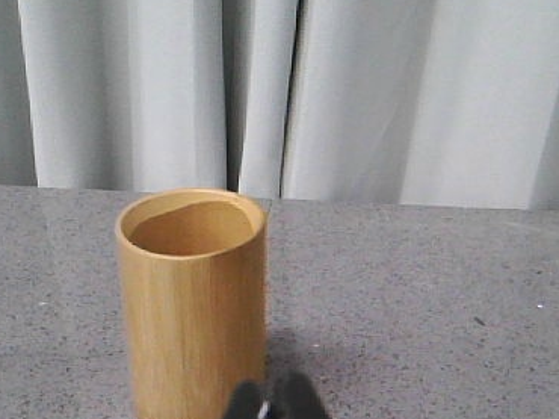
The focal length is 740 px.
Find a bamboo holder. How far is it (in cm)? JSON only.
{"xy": [189, 244], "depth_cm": 44.2}
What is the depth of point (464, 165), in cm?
71.7
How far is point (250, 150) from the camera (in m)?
0.70
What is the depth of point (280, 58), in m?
0.66
